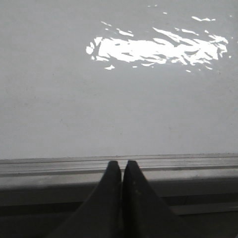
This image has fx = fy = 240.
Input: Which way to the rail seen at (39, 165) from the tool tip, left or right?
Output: Left!
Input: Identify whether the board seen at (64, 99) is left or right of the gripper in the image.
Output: Left, as far as I can tell.
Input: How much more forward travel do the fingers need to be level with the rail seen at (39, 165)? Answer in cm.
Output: Looks like 4.4cm.
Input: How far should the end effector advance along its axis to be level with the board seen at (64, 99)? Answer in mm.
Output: About 70mm.
